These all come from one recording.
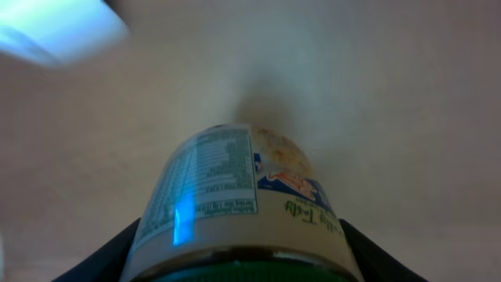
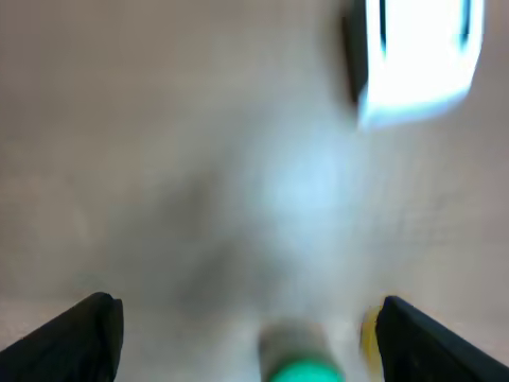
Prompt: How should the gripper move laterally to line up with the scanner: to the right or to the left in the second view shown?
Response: right

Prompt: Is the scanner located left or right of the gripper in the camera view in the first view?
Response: left

